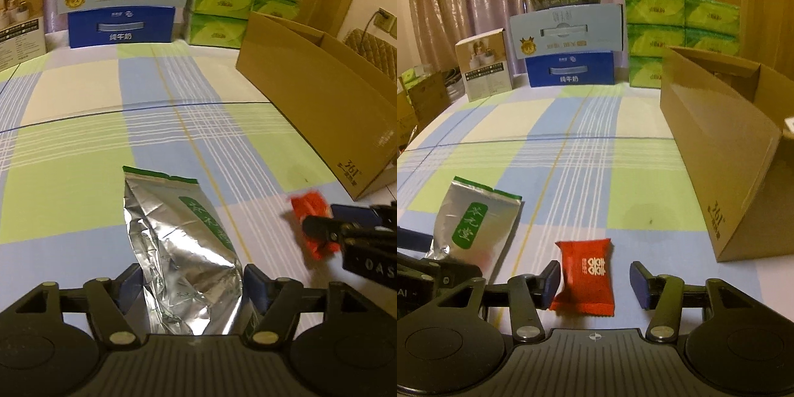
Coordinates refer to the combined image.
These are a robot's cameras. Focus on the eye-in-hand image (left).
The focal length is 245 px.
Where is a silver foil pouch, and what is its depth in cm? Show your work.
Position in the image: (177, 229)
Edges: (137, 259), (228, 237)
Size in pixels = √((228 - 137)² + (259 - 237)²) = 94 px
True size ≈ 5.6 cm
Distance from the camera = focal length · true size / size in pixels = 245 · 5.6 / 94 = 14.6 cm
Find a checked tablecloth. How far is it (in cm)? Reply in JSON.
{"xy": [72, 138], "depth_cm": 25.2}
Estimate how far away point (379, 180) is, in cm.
24.5
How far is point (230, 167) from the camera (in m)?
0.265
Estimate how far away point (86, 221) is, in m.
0.199
